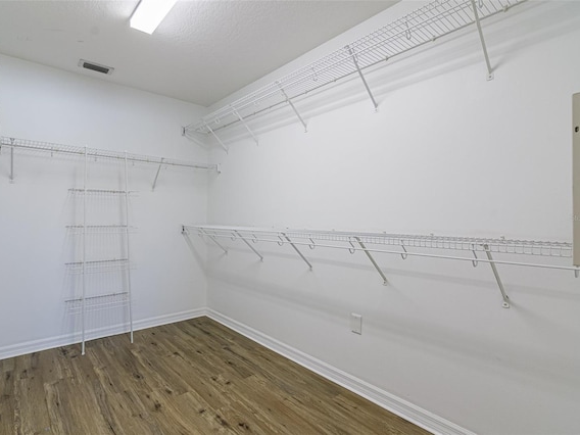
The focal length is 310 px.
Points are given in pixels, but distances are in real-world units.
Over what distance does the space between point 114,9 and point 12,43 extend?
1.08 m

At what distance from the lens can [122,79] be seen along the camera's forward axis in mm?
3000

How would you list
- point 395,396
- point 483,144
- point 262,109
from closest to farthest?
point 483,144
point 395,396
point 262,109

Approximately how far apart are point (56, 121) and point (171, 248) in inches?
63.6

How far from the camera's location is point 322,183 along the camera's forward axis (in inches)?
94.1

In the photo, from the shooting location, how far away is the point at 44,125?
271cm

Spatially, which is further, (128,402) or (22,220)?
(22,220)

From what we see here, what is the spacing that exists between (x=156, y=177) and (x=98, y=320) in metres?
1.54

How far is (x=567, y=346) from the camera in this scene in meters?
1.38

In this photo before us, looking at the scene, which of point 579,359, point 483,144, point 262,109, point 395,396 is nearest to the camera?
point 579,359

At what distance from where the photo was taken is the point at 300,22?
7.07ft

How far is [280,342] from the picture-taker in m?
2.73

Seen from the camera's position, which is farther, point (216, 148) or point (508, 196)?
point (216, 148)

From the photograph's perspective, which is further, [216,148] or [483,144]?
[216,148]

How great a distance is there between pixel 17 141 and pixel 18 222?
0.68 meters

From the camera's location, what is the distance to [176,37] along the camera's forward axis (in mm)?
2291

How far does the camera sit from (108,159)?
3075 mm

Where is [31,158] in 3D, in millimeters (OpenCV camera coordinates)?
(-2274, -515, 2668)

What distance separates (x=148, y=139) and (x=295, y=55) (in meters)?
1.80

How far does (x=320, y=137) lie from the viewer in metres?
2.41

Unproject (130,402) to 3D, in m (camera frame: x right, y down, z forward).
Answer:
(-1.02, 1.18, 1.96)

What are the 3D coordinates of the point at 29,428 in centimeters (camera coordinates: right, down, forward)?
(-147, 119, 171)

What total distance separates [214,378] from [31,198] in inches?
87.1
